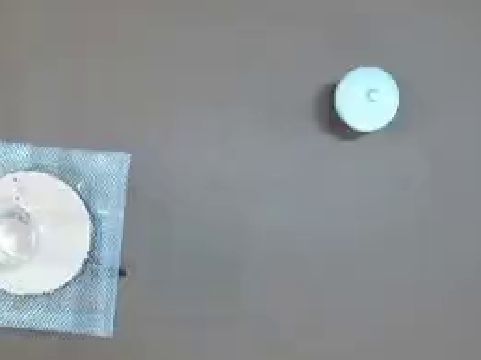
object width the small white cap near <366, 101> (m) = 0.055
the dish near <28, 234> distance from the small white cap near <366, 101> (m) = 0.300
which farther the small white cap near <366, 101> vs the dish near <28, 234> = small white cap
